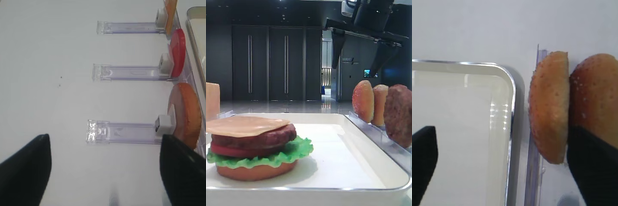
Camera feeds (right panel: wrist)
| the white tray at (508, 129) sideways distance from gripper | Right by 0.7 cm |
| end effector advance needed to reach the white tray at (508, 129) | 11.0 cm |
